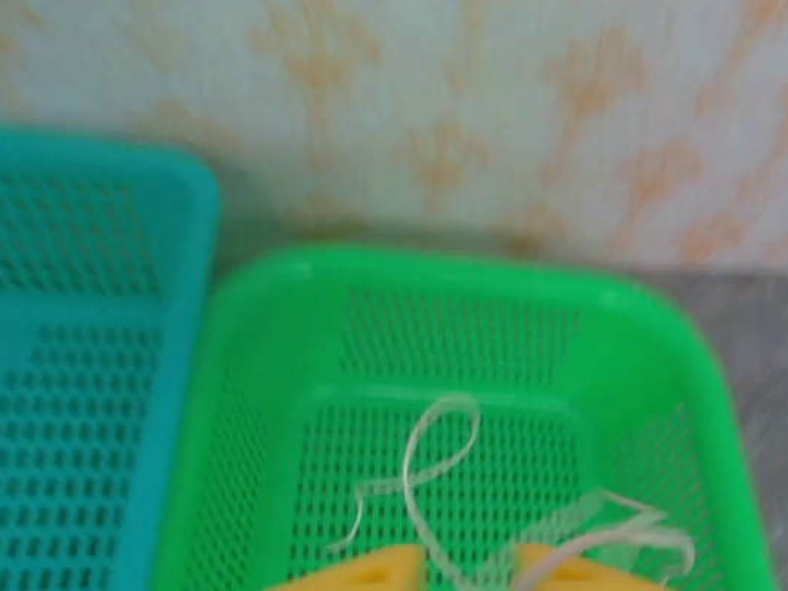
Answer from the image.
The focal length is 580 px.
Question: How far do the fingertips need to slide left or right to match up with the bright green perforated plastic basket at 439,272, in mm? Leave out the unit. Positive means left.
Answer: 16

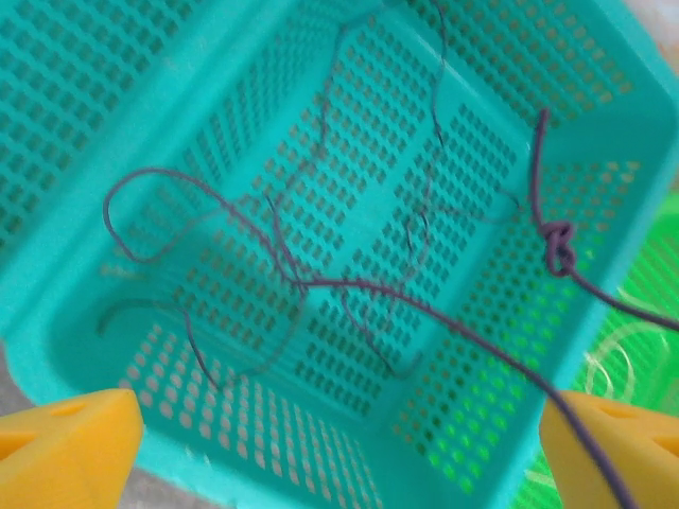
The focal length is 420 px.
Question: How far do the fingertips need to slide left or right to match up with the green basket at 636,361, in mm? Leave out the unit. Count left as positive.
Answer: -299

